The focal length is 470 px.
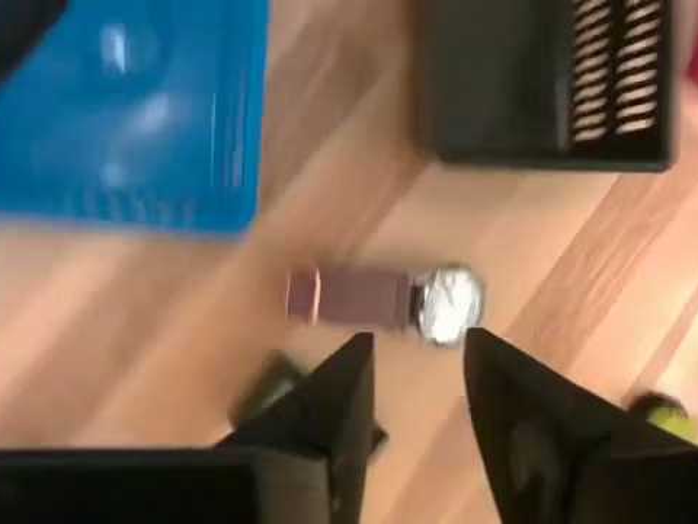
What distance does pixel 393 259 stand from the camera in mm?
221

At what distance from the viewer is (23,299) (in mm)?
187

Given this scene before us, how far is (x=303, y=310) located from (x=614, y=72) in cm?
17.0

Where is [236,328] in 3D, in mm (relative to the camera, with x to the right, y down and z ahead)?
(-48, 29, 207)

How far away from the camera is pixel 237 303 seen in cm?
20.6

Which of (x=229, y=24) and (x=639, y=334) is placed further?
(x=639, y=334)

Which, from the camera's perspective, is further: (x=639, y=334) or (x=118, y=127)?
(x=639, y=334)

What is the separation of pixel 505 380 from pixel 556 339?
19.1 centimetres

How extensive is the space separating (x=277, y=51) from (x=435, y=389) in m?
0.172

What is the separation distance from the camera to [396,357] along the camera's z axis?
22.6 centimetres

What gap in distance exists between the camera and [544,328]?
0.245m

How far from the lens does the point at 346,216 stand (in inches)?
8.41

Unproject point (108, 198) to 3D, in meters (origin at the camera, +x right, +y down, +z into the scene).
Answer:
(-0.093, -0.024, 0.188)

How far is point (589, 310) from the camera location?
0.823 feet

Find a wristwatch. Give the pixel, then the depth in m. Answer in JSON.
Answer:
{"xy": [393, 297], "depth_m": 0.207}

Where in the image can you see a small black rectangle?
(271, 393)

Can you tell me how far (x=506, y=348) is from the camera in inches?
3.62

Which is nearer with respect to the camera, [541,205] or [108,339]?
[108,339]

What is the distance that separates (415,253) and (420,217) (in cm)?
1.7
